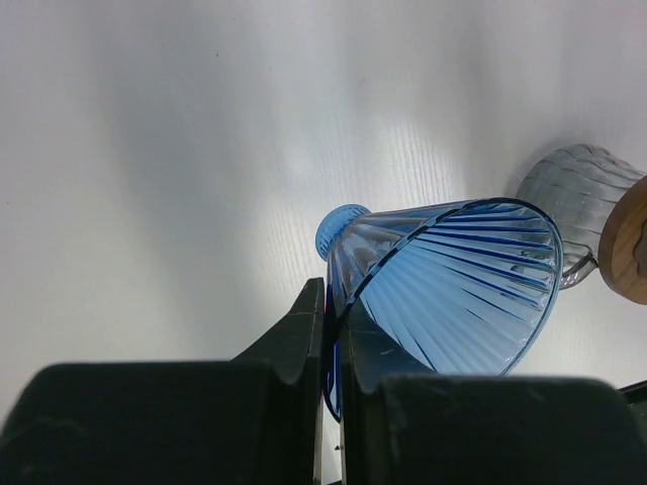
Are the camera and point 1,286 separated by more than 6.2 inches?
Answer:
yes
What's the depth to point 110,308, in inches? Number only.
Answer:
12.3
i need the depth for point 111,232
(in inches) Number only.
Answer:
11.6
I need the depth offset of point 597,308 relative to point 260,316, please. (in inches) Number only.
Answer:
2.7
Does point 542,252 fall at a range of less than 9 inches from the camera?
Answer:
yes
Find the depth of point 94,325. (in inches) Number only.
Answer:
12.4
dist point 260,316 to point 1,286, in inches? Number only.
Answer:
7.6
